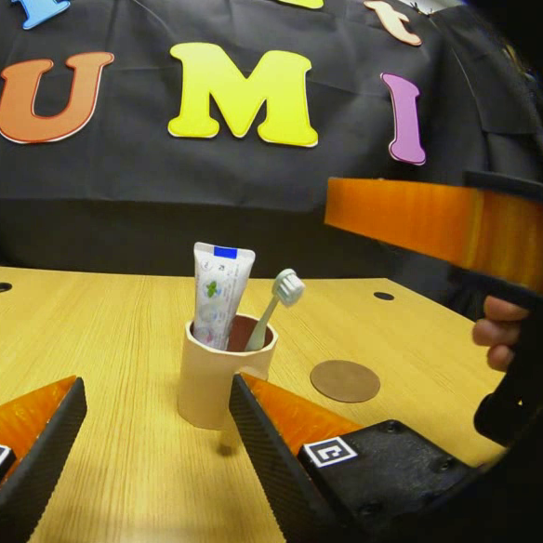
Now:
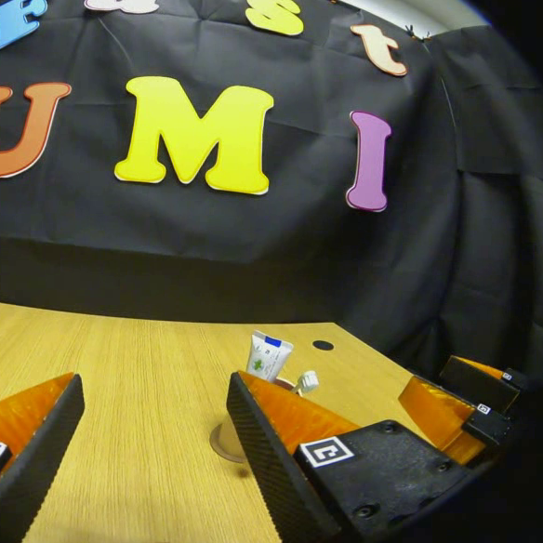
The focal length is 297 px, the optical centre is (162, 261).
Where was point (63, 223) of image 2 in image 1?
[120, 189]
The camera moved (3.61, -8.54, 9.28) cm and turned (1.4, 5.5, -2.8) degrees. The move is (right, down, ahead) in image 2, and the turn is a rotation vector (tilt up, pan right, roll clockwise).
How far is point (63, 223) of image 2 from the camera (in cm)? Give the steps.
Match in image 1: (120, 189)
Lens distortion: too large to triangulate
Depth by eye ~ 48.8 cm
